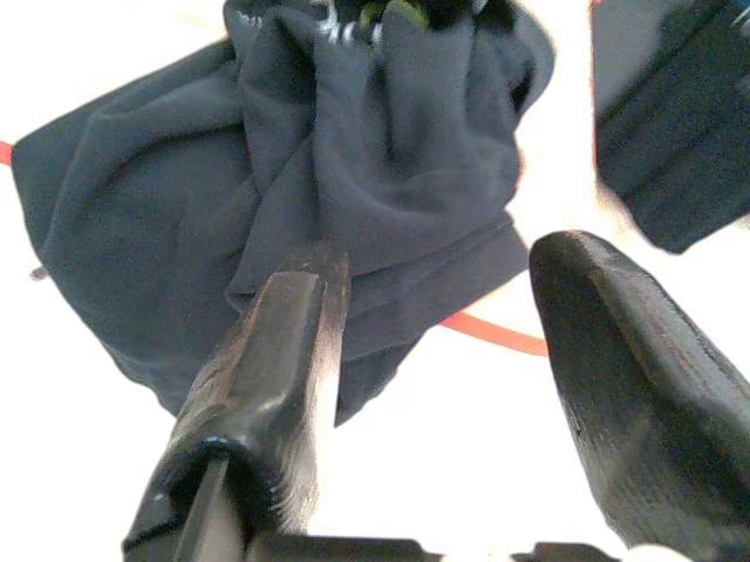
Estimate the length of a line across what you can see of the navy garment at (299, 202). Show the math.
True size ≈ 26.0 cm
Opposite edges: (98, 337), (545, 38)
Size in pixels = √((545 - 98)² + (337 - 38)²) = 538 px
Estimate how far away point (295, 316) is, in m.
0.06
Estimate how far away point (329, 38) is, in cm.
18.7
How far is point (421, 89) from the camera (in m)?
0.19
